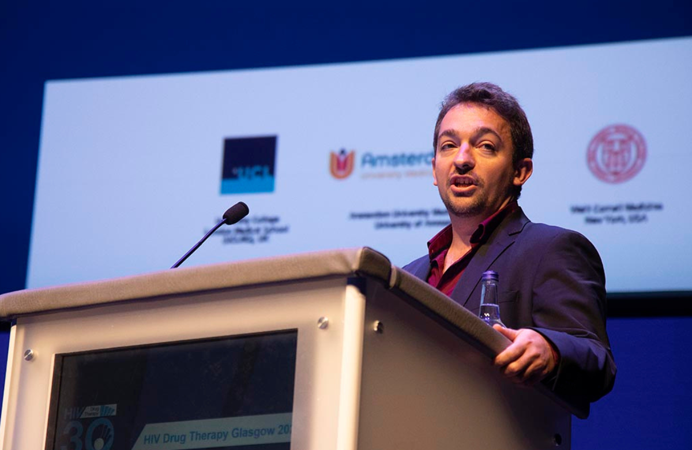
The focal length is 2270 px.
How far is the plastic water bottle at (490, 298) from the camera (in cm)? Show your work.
Edges: (486, 270), (492, 326)
True size ~ 8.0 cm
Size in pixels = sqrt((492 - 486)**2 + (326 - 270)**2) = 56 px
Depth = focal length * true size / size in pixels = 2270 * 8.0 / 56 = 324.3 cm
